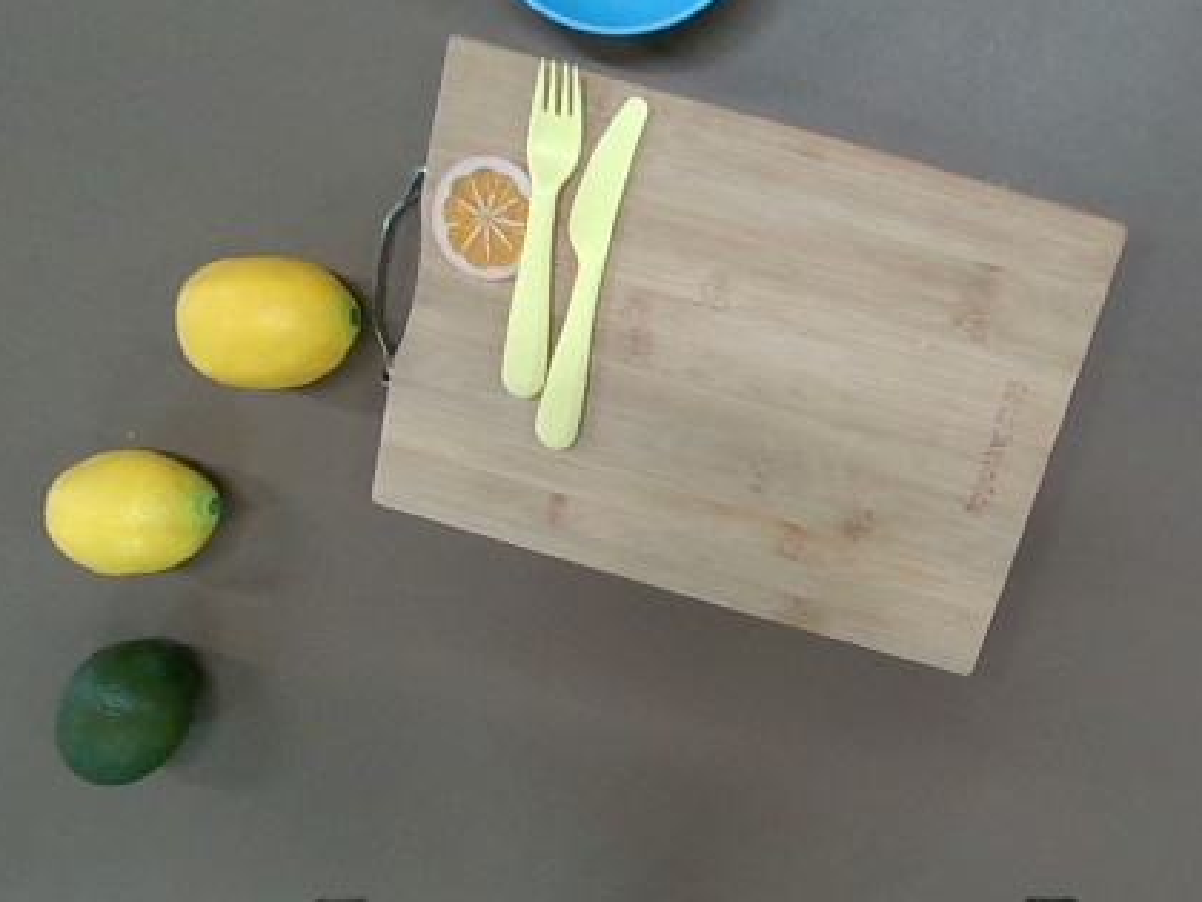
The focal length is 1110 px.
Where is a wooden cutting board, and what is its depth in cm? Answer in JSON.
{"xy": [791, 379], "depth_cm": 54.5}
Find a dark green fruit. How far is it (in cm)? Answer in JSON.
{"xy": [130, 708], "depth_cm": 58.2}
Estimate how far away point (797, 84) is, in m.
0.520
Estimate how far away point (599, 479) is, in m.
0.569
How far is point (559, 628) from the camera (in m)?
0.606
